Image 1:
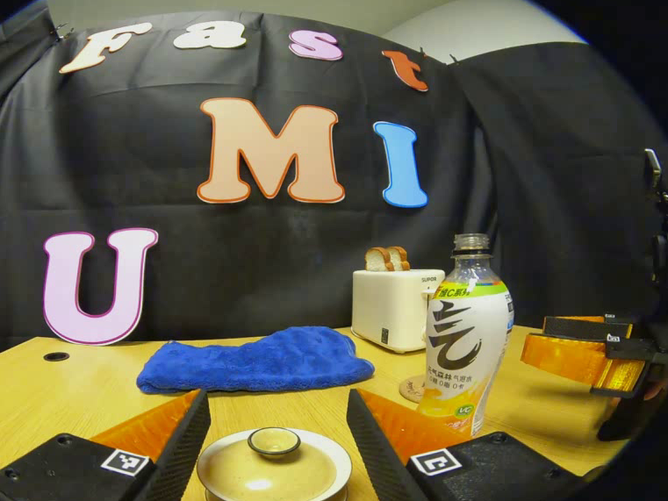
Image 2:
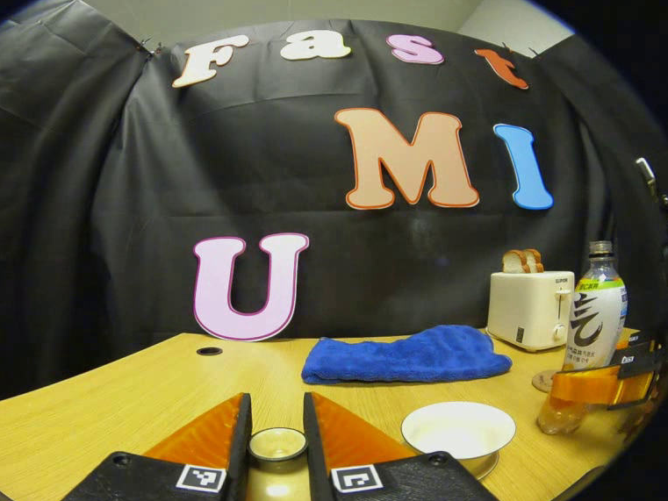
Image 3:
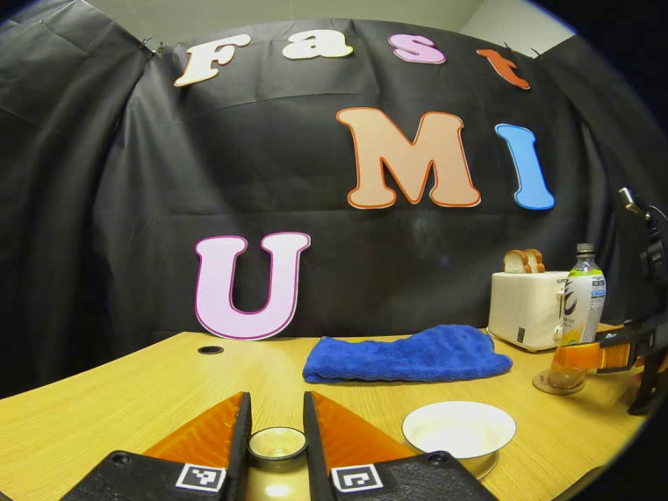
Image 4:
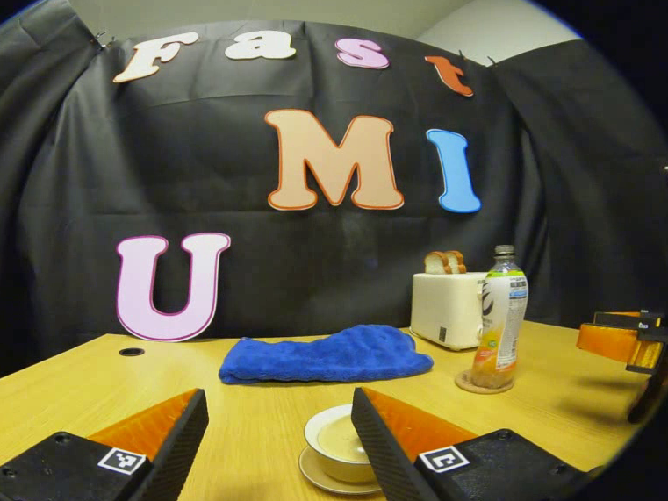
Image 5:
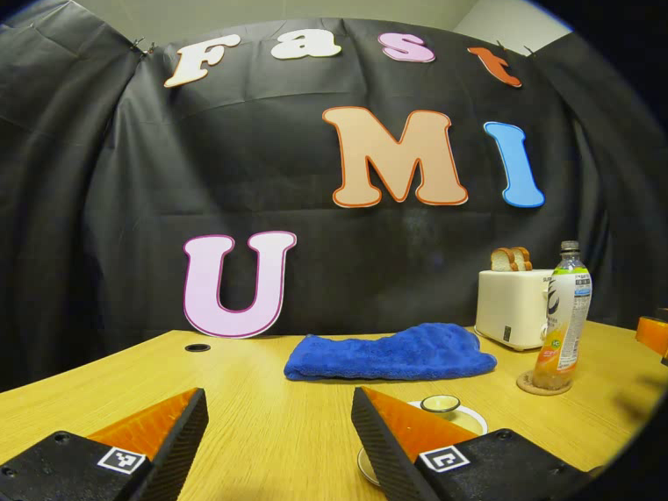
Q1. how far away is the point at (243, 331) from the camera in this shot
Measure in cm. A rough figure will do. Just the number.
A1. 62

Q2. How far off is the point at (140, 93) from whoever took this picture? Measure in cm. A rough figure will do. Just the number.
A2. 64

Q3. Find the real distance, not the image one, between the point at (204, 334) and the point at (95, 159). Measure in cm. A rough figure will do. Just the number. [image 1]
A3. 56

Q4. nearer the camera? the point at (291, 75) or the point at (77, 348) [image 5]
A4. point at (77, 348)

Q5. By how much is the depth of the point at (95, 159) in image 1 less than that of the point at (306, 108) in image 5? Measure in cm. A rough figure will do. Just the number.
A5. 25

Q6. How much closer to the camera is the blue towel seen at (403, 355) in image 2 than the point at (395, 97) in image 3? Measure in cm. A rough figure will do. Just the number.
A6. 29

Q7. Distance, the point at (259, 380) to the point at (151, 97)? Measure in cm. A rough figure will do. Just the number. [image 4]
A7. 88

